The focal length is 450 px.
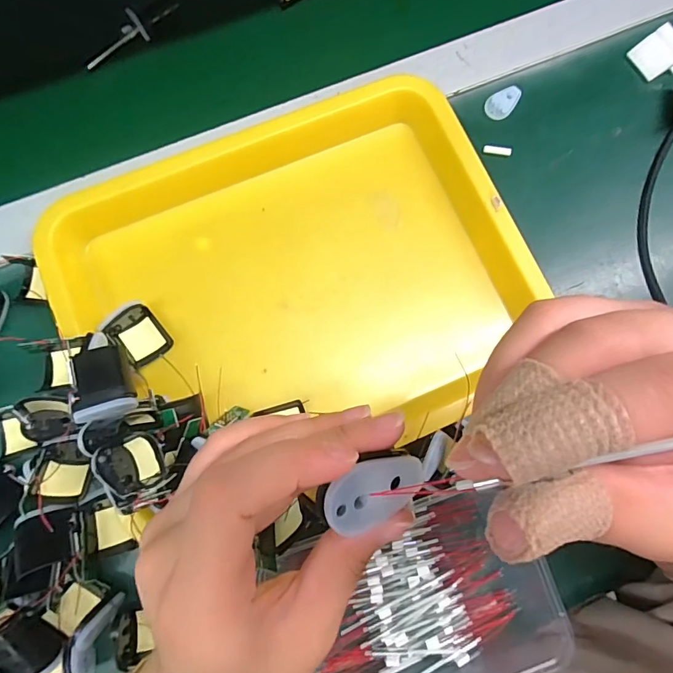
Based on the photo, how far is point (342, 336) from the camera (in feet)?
1.136

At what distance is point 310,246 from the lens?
359mm

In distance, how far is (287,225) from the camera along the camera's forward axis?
1.184 ft

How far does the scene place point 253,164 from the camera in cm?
36.8

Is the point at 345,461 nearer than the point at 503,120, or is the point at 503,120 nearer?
the point at 345,461

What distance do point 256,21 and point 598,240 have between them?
362 mm

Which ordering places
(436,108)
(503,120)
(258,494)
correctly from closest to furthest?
(258,494) < (436,108) < (503,120)

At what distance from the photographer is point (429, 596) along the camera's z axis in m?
0.302

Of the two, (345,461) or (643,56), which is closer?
(345,461)

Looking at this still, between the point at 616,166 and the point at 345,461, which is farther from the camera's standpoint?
the point at 616,166

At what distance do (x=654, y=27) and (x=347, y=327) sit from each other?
1.219ft

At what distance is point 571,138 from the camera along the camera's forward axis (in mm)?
376

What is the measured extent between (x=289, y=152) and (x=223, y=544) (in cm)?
32.6

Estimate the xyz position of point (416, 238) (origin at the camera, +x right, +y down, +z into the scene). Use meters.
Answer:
(0.065, -0.080, 0.360)

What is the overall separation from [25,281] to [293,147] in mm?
234

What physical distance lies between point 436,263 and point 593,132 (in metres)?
0.185

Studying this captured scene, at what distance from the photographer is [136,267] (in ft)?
1.144

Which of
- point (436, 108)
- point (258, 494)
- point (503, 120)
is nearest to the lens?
point (258, 494)

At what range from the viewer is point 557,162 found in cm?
37.2

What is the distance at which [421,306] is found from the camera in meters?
0.351

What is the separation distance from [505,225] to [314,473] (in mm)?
269

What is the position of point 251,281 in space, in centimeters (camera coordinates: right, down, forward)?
(-6.7, -4.4, 35.6)

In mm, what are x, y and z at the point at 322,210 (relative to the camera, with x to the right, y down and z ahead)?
(-11, -102, 361)
